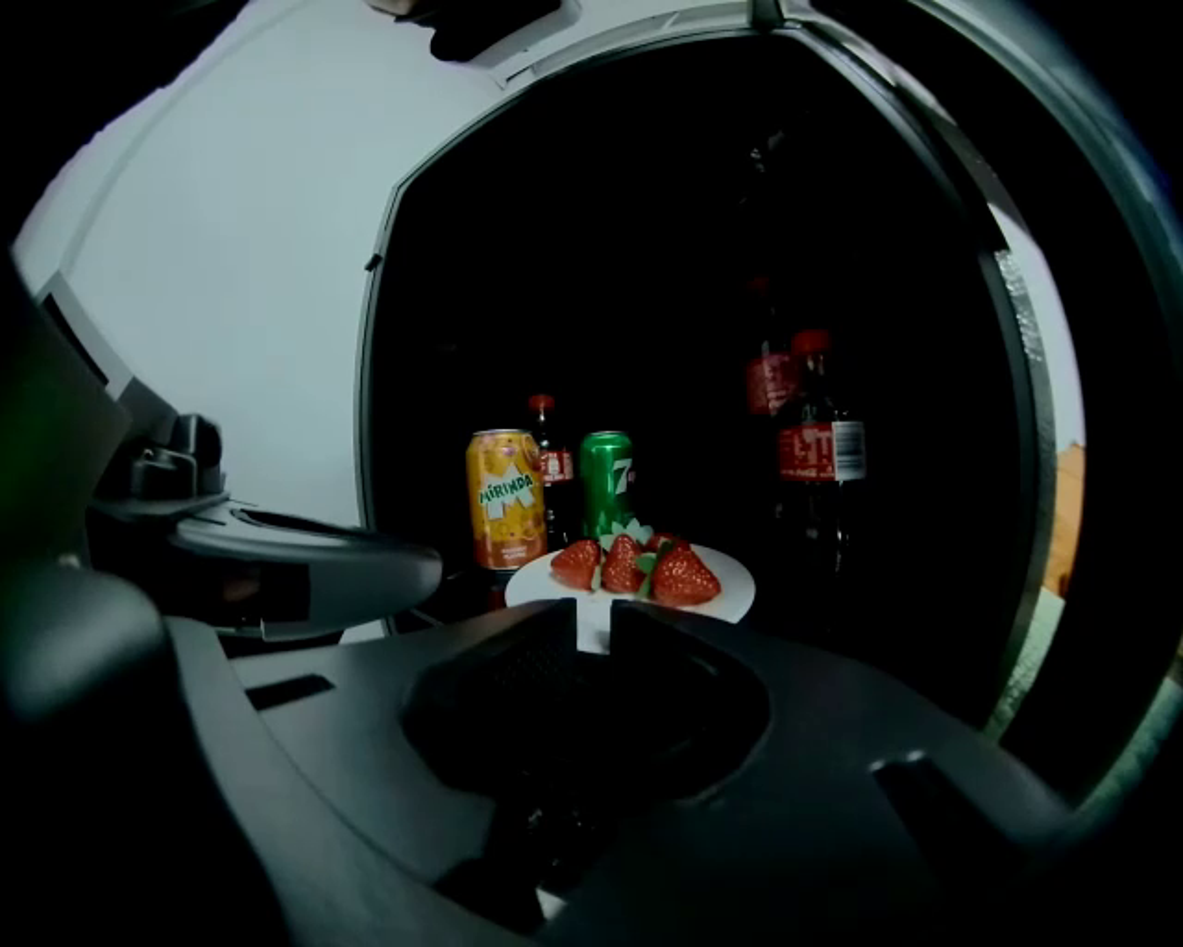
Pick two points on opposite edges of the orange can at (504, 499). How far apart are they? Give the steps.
True span ≈ 5.7 cm
Opposite edges: (470, 502), (542, 497)
Apparent span = √((542 - 470)² + (502 - 497)²) = 72 px
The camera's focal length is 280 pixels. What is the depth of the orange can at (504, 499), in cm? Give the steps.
Distance = focal length · true span / apparent span = 280 · 5.7 / 72 = 22.2 cm
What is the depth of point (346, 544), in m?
0.07
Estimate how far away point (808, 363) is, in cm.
14.2
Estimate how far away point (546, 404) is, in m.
0.28
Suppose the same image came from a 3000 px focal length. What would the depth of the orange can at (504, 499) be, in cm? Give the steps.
Distance = focal length · true span / apparent span = 3000 · 5.7 / 72 = 237.5 cm
